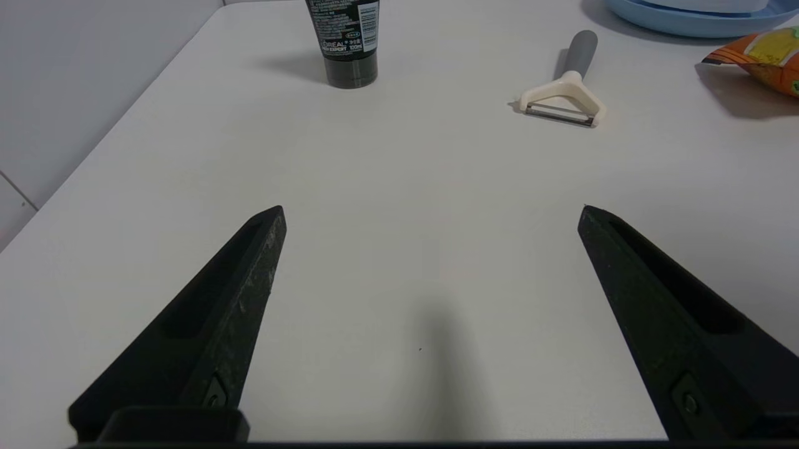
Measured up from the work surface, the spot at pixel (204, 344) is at 105 mm.
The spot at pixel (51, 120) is 28 mm above the work surface.
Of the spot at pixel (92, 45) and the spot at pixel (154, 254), the spot at pixel (92, 45) is higher.
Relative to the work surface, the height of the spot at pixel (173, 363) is 106 mm.
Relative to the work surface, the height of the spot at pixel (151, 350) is 106 mm.
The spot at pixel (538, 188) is 0 mm above the work surface.
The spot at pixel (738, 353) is 101 mm above the work surface.
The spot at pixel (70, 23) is 69 mm above the work surface.
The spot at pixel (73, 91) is 33 mm above the work surface.
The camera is 169 mm above the work surface.
